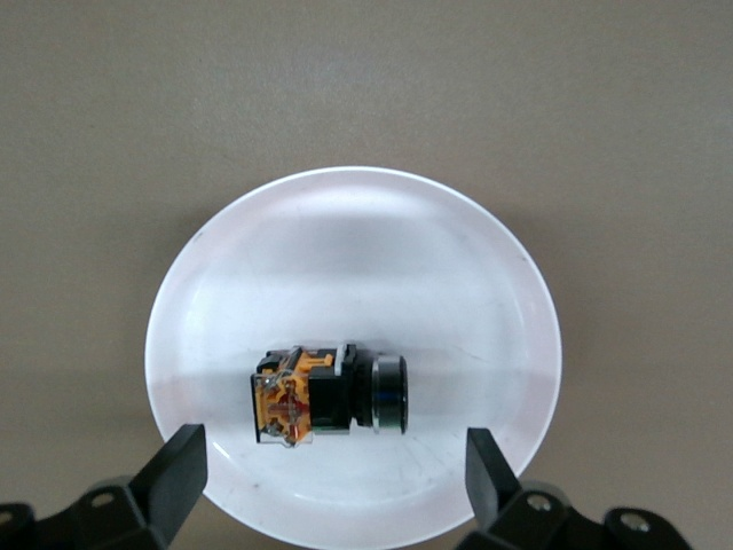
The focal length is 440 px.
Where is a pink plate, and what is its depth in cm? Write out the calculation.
Position in the image: (344, 229)
Opposite edges: (144, 358), (561, 358)
Span in pixels = 561 - 144 = 417 px
Real span ≈ 18.3 cm
Depth = focal length × real span / span in pixels = 440 × 18.3 / 417 = 19.3 cm
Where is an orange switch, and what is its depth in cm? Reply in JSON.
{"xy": [326, 393], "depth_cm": 18.7}
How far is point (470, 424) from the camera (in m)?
0.222
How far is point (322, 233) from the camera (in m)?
0.198
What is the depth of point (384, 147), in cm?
19.4
